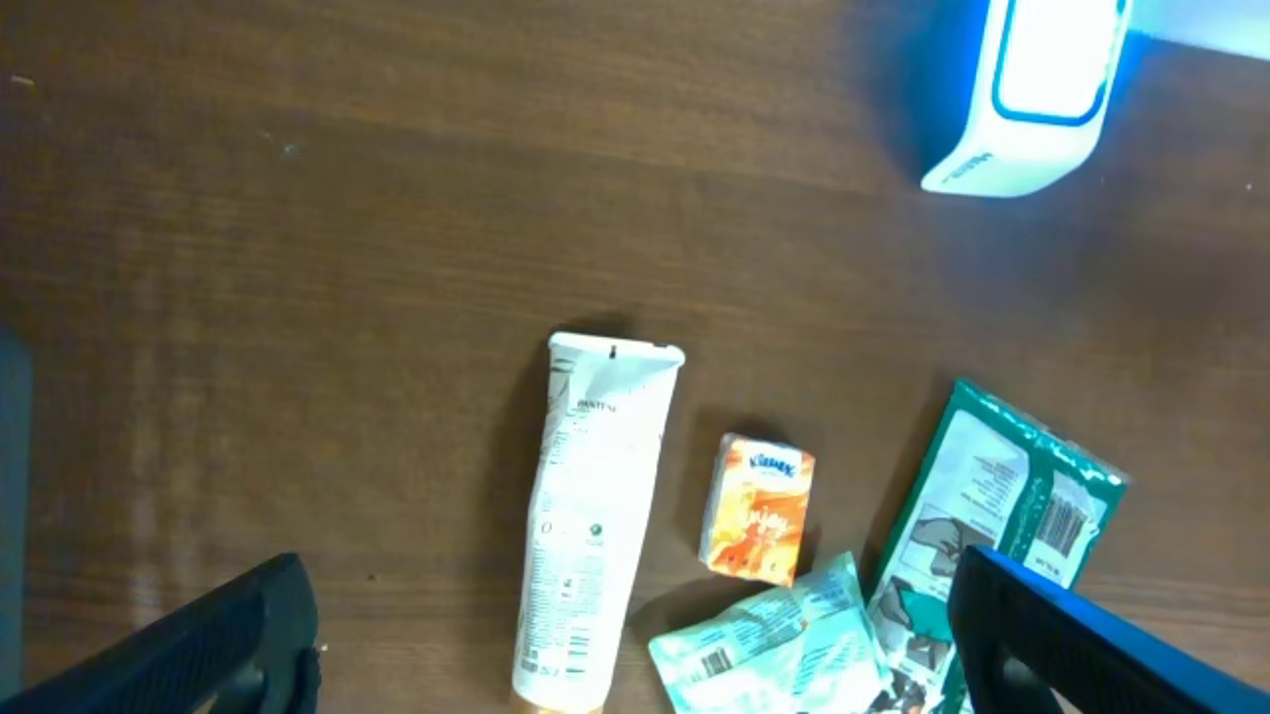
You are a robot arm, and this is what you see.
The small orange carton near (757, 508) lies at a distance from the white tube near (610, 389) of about 4 inches.
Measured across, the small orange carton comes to 2 inches.
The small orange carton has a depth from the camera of 14 inches.
